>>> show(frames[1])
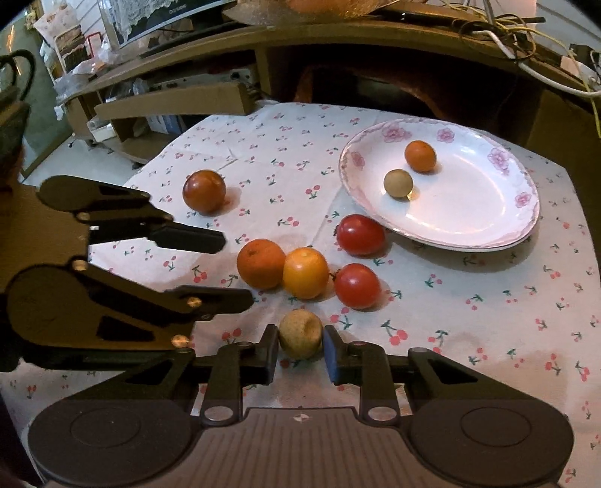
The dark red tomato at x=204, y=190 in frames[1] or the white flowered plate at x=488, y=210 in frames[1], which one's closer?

white flowered plate

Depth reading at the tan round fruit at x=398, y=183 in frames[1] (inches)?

8.2

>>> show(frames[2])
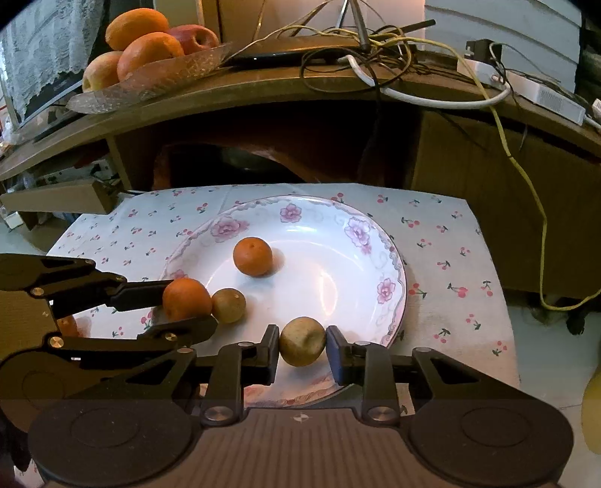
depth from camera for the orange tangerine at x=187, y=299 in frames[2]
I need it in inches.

6.4

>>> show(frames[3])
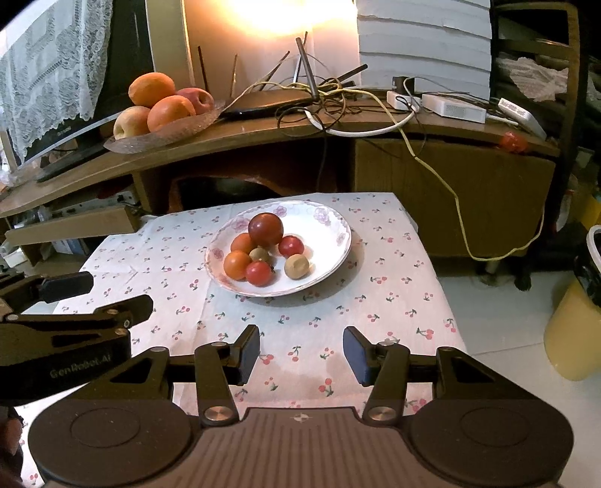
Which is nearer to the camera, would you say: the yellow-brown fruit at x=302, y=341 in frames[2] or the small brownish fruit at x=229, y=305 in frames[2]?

yellow-brown fruit

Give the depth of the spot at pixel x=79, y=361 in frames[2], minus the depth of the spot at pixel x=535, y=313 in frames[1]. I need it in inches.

-2.6

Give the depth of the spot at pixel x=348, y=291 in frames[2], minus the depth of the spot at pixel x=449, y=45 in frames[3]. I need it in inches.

-11.3

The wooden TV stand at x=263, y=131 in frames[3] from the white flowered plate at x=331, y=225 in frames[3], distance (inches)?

7.3

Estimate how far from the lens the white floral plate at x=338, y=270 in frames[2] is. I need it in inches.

8.5

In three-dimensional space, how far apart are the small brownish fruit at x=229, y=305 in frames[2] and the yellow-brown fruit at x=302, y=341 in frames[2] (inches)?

2.8

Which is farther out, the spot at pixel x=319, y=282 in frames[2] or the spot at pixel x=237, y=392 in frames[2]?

spot at pixel x=319, y=282 in frames[2]

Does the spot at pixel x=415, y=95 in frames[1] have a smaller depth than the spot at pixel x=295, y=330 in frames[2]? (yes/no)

no

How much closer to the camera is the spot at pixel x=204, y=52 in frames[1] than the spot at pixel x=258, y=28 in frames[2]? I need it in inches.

2.8

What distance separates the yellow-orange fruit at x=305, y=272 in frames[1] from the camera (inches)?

6.9

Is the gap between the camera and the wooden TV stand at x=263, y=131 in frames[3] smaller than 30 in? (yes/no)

yes

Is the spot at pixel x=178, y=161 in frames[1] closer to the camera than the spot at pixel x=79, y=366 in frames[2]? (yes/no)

no

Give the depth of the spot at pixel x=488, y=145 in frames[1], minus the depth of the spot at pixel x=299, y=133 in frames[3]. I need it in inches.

-6.9

